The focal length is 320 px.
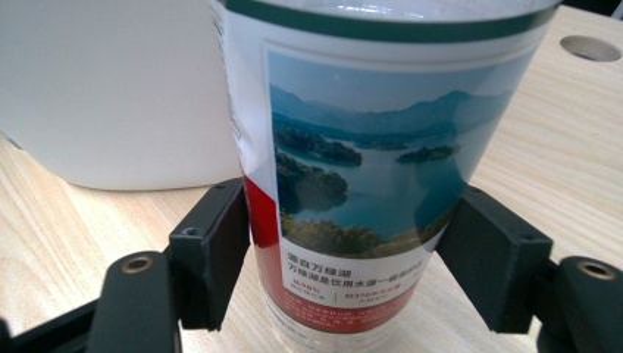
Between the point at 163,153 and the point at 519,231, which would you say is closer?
the point at 519,231

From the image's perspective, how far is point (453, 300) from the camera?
0.151m

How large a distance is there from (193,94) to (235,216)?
8.2 centimetres

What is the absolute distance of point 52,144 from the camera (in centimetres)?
16.3

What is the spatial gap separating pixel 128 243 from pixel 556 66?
1.156ft

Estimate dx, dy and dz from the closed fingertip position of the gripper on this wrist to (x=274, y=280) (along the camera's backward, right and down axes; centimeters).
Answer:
(2.4, -1.9, 2.2)

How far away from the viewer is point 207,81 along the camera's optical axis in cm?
14.1

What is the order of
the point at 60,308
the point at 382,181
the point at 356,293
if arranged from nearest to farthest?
the point at 382,181, the point at 356,293, the point at 60,308

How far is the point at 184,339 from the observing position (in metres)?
0.139

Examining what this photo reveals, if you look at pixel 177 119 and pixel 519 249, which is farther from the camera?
pixel 177 119

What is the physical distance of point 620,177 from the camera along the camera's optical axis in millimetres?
197

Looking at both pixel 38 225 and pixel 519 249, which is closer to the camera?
pixel 519 249

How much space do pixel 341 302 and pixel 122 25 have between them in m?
0.121

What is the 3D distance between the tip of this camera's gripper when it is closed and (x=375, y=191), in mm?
53

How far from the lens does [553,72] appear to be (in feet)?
0.881

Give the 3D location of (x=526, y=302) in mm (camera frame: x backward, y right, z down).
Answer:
(-71, 48, 28)

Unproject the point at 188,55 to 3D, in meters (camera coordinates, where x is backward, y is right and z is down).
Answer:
(-0.130, -0.050, -0.049)

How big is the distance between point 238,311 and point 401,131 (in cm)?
13.0

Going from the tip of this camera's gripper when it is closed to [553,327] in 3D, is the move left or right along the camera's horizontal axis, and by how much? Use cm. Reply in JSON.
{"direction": "right", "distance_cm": 4.0}

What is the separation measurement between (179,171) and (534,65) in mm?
300

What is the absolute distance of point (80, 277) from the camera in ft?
0.528

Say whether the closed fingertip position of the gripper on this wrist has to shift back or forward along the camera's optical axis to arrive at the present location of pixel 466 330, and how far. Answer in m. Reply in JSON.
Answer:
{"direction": "forward", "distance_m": 0.030}

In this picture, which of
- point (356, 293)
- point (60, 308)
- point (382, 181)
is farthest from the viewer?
point (60, 308)

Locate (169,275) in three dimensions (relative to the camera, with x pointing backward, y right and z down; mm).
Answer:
(-63, -28, 20)

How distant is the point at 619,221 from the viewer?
17.7 centimetres

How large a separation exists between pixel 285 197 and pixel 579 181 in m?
0.214

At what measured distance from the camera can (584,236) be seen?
171 millimetres
